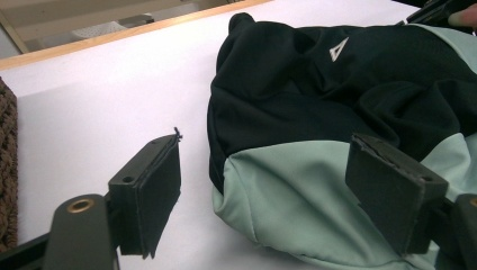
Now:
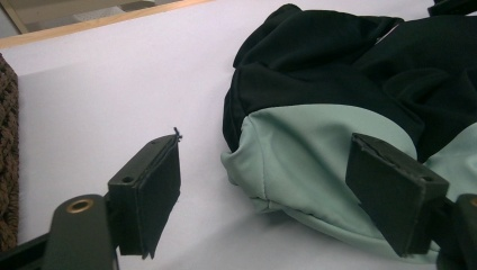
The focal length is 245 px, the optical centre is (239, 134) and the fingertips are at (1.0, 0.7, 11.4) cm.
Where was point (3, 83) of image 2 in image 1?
[3, 106]
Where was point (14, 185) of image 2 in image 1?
[12, 207]
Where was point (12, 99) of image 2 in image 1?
[12, 121]
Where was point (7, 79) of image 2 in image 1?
[6, 101]
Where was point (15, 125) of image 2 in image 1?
[14, 147]
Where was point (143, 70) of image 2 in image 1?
[138, 88]
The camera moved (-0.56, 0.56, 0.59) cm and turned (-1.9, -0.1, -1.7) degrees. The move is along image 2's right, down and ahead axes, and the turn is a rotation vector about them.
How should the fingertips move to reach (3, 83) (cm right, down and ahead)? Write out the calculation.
In image 1: (3, 106)
Lens distortion: small
Without the rotation = (3, 106) rotated by (1.9, 0.1, 1.7) degrees = (4, 91)
Disparity in y = 91 − 83 = 8 px, too small to triangulate
Depth ≈ 20.9 cm
Right of the camera = (x − centre x) × depth ÷ focal length = (3 − 239) × 20.9 ÷ 245 = -20.1 cm
Down from the camera = (y − centre y) × depth ÷ focal length = (83 − 134) × 20.9 ÷ 245 = -4.4 cm
From the fingertips = (right, down, depth) − fingertips = (-20.1, -4.4, 20.9) − (1.0, 0.7, 11.4) = (-21.1, -5.1, 9.5) cm
If I closed now, would that point be between the fingertips? no
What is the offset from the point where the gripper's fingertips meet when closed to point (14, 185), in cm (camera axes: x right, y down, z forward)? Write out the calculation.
In image 1: (12, 207)
Lens distortion: small
Without the rotation = (12, 207) rotated by (1.9, 0.1, 1.7) degrees = (13, 191)
Disparity in y = 191 − 185 = 6 px, too small to triangulate
Depth ≈ 15.6 cm
Right of the camera ≈ -14.5 cm
Down from the camera ≈ 3.2 cm
From the fingertips = (right, down, depth) − fingertips = (-14.5, 3.2, 15.6) − (1.0, 0.7, 11.4) = (-15.5, 2.5, 4.2) cm
If I closed now, would that point be between the fingertips? no
